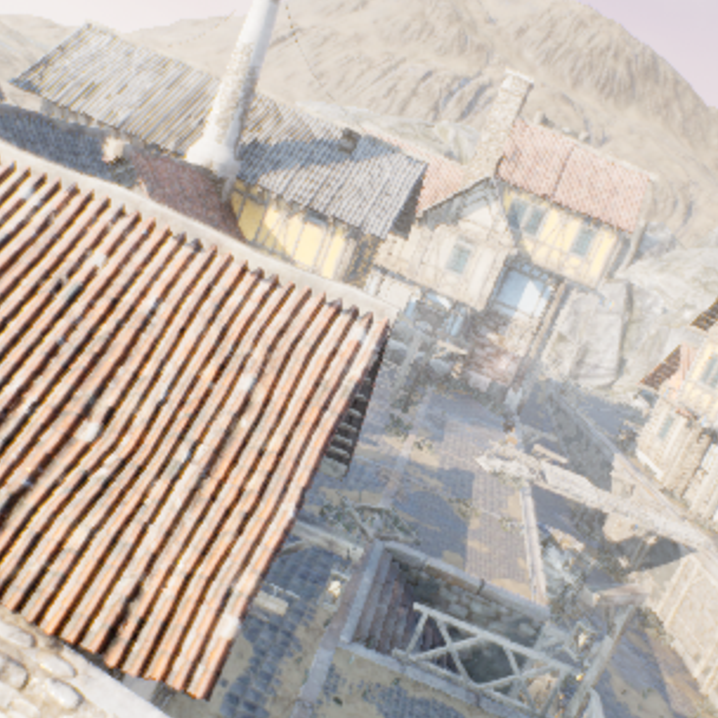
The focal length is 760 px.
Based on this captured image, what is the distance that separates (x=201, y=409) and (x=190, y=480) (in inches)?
30.2

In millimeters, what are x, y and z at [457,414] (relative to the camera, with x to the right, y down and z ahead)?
(4226, 2400, 31738)

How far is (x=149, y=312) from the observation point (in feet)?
25.9

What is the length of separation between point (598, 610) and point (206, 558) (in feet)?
75.5

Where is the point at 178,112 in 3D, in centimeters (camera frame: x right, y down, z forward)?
(-619, -852, 2723)

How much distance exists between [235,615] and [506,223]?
30407mm

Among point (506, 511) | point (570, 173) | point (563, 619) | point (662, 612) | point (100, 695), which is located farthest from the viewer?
point (570, 173)

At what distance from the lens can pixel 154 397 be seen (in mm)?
7401

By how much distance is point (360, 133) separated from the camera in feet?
92.4

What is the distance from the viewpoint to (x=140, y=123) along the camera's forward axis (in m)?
26.5

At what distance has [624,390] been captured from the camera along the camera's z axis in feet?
220

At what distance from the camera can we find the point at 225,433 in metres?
7.27

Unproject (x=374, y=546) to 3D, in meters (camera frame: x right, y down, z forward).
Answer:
(0.38, 4.19, 16.58)

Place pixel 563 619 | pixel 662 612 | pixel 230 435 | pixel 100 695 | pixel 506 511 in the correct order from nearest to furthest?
pixel 100 695
pixel 230 435
pixel 506 511
pixel 563 619
pixel 662 612

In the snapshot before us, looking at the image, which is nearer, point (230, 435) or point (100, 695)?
point (100, 695)

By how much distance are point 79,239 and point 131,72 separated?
22.2 meters

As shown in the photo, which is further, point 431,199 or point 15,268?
point 431,199

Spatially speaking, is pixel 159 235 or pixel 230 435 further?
pixel 159 235

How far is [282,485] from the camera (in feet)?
23.1

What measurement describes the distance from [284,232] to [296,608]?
1573 cm

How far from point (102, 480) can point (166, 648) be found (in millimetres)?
1603

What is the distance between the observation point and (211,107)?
90.5 ft

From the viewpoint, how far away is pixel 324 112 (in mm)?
73915
